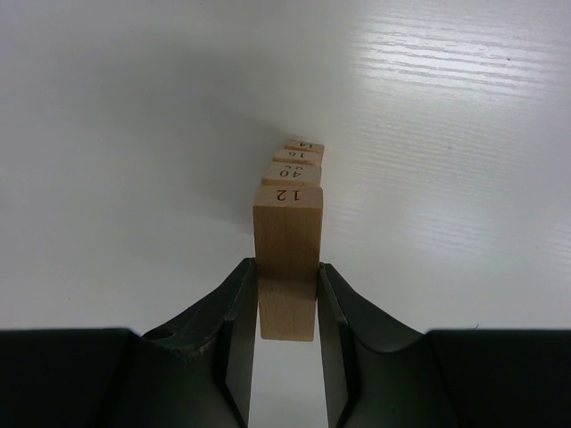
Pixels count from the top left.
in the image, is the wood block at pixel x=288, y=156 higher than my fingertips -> yes
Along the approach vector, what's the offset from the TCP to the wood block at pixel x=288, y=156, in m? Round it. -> approximately 0.07m
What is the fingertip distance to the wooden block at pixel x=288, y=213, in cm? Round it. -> approximately 3cm
